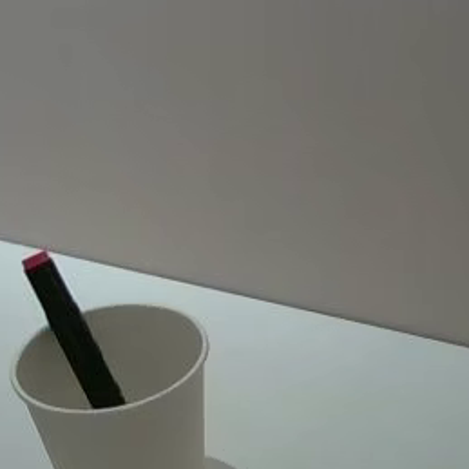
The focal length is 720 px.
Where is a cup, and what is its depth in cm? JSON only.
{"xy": [143, 446], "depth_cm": 30.8}
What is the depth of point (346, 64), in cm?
45.6
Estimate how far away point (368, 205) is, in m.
0.499
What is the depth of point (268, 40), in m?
0.472
